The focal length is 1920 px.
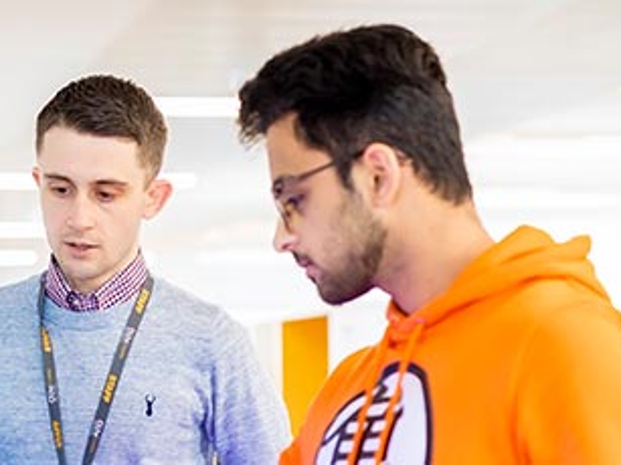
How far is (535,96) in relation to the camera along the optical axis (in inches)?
269

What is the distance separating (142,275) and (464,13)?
3.15m

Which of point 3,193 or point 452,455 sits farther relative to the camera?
point 3,193

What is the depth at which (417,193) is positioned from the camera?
1401 millimetres

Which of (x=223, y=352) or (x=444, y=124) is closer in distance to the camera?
(x=444, y=124)

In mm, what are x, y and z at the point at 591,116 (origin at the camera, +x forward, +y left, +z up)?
(7702, -1108, 460)

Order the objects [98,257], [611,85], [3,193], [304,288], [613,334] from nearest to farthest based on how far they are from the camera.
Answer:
[613,334] < [98,257] < [611,85] < [3,193] < [304,288]

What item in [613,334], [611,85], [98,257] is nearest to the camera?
[613,334]

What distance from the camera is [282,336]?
977cm

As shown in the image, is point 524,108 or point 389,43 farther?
point 524,108

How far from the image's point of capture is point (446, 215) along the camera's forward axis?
142 centimetres

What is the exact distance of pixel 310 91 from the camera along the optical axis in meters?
1.41

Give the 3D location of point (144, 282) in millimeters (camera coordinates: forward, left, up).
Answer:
(1990, 172, -52)

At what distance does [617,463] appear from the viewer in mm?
1227

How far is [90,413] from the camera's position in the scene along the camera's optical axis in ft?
6.34

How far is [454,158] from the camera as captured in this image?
141cm

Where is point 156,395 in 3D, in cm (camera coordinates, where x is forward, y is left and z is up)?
(194, 16, -16)

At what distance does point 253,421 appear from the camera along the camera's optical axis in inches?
78.5

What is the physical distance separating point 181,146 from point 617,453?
7.25 meters

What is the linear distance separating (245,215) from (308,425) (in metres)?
10.9

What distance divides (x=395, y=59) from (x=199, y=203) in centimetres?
1006

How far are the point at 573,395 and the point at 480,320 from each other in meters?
0.13

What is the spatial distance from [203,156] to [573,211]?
4588 mm
